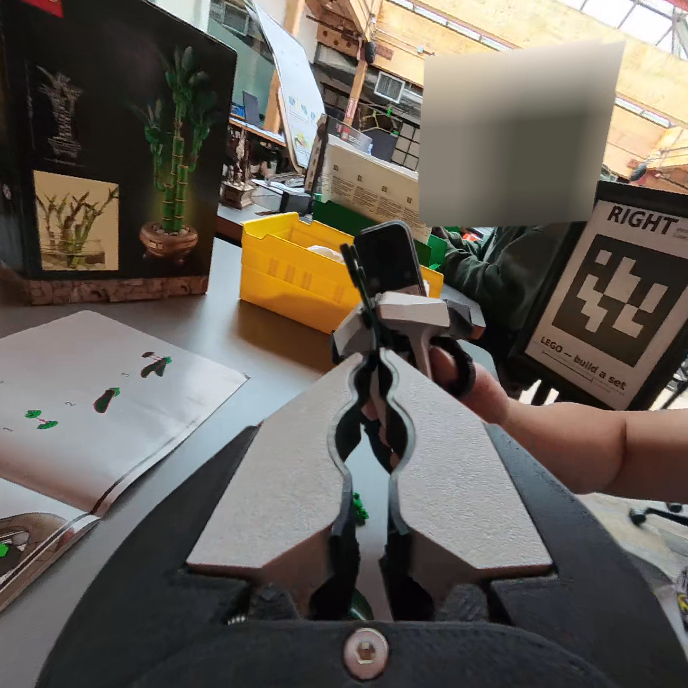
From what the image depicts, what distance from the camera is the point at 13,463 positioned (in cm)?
23.9

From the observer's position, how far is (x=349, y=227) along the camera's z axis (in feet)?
2.82

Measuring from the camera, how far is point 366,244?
0.967ft

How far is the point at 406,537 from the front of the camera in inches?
2.57

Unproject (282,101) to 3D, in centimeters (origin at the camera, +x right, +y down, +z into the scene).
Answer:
(-16.5, -70.2, 125.4)

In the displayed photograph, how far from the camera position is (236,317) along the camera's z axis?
514 millimetres

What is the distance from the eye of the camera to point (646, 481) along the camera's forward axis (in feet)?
1.11

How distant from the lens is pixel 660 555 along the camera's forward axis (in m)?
1.40

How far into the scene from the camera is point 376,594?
0.735 ft

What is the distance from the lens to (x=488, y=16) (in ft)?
17.62

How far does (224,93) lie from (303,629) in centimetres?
50.8

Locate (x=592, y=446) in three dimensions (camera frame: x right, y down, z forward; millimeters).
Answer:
(255, 107, 354)

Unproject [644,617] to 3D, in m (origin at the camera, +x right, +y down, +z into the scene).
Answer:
(0.045, 0.041, 0.048)
